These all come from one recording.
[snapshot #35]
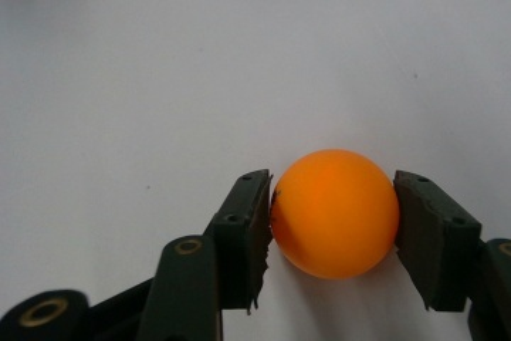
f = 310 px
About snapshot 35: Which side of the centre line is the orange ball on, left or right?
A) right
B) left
A)

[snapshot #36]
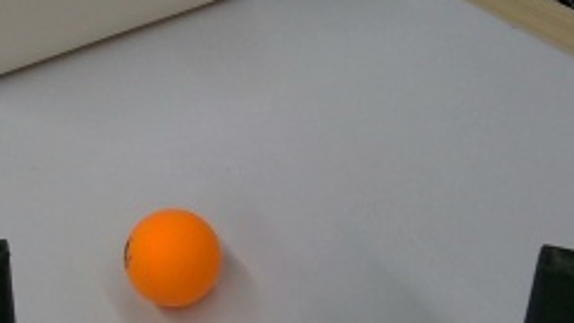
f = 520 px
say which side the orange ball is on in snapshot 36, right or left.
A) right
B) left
B)

